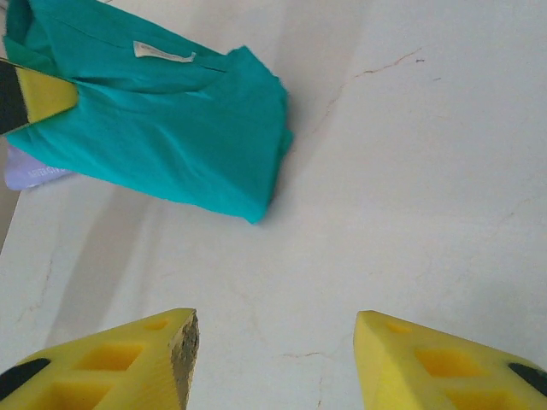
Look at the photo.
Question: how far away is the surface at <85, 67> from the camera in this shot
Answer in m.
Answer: 0.241 metres

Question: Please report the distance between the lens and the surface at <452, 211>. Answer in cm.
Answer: 23.5 centimetres

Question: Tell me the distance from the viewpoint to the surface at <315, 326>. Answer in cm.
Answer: 26.8 centimetres

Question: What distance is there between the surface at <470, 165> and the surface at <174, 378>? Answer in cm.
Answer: 23.8 centimetres

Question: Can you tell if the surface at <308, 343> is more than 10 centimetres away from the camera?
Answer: yes

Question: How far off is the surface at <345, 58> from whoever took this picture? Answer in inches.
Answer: 12.4 inches

